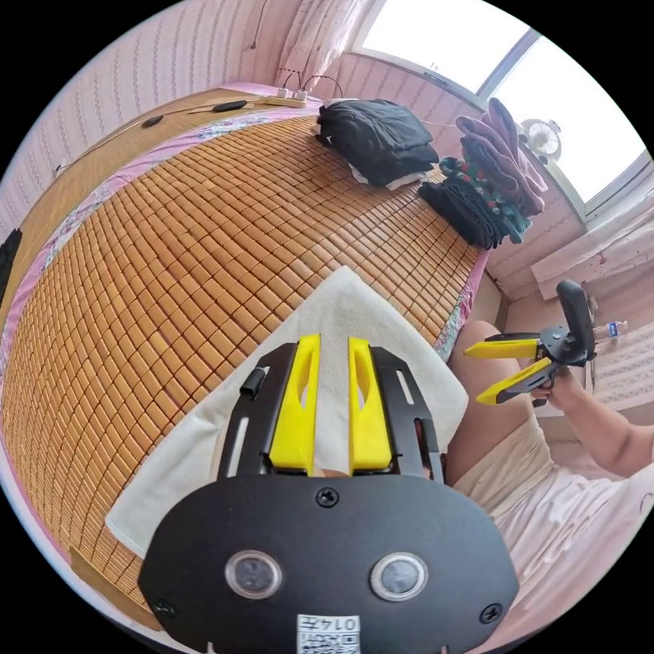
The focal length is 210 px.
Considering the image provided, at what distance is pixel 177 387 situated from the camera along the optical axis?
0.234 meters

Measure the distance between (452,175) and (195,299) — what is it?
688mm

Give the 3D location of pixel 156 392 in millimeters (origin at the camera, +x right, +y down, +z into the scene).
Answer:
(-243, 89, 224)

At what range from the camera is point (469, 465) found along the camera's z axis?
252mm

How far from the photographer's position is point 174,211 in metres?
0.315

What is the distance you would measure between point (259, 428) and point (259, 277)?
0.921ft

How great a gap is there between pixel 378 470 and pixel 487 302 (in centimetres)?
187.7

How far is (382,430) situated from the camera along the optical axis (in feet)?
0.223

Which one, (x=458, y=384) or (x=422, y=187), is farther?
(x=422, y=187)

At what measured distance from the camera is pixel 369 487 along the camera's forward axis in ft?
0.149

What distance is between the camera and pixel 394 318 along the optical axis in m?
0.260

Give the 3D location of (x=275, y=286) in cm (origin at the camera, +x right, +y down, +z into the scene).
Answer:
(-8.0, -6.3, 31.1)

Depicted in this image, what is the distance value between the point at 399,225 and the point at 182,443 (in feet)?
1.838

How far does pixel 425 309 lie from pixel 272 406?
0.356 meters

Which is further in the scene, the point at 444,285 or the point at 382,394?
the point at 444,285

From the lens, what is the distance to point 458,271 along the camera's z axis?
42.3 centimetres

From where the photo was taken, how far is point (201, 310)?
27.6 centimetres

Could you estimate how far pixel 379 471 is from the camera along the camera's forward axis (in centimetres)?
5.7

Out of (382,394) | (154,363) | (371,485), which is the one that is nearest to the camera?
(371,485)

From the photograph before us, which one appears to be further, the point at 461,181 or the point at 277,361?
the point at 461,181

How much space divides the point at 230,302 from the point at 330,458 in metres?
0.261

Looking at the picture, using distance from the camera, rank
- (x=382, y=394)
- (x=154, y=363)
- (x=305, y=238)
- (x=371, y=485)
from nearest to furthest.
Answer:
1. (x=371, y=485)
2. (x=382, y=394)
3. (x=154, y=363)
4. (x=305, y=238)

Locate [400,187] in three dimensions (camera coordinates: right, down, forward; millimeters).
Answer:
(202, -398, 483)
